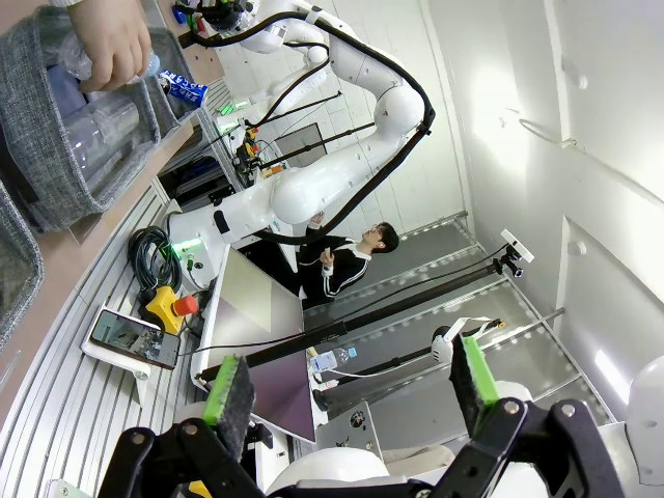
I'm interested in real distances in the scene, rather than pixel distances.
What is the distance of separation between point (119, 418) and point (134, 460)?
539 millimetres

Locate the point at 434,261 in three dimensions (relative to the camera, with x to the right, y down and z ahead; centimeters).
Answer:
(104.0, 7.7, 374.2)

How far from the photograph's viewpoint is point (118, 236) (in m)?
0.681

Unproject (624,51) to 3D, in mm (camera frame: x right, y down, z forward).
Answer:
(1298, -905, 1110)

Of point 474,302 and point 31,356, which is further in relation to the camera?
point 474,302

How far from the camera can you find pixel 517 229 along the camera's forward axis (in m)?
2.927

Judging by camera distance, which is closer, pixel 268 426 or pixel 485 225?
pixel 268 426

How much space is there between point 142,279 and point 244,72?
9.109ft

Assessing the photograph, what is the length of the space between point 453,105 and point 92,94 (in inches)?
133.06

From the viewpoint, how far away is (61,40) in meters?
0.305

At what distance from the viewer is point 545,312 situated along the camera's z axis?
2.824m

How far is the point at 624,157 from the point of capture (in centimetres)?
142.3

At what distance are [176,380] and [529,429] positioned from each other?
74.3 centimetres

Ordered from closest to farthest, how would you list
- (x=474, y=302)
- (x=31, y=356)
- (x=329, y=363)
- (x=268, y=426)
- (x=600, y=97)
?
(x=31, y=356) → (x=268, y=426) → (x=329, y=363) → (x=600, y=97) → (x=474, y=302)

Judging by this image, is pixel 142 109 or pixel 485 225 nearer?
pixel 142 109

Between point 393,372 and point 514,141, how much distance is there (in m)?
2.057

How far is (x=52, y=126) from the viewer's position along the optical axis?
240mm

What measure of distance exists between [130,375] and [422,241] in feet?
12.129

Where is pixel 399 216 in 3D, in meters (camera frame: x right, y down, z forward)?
(0.717, -0.406, 3.930)

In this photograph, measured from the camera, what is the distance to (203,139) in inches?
71.70

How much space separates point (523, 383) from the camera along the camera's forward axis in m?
2.406

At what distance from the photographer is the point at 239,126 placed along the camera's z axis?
1837mm

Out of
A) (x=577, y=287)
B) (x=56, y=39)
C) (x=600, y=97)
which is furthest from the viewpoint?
(x=577, y=287)
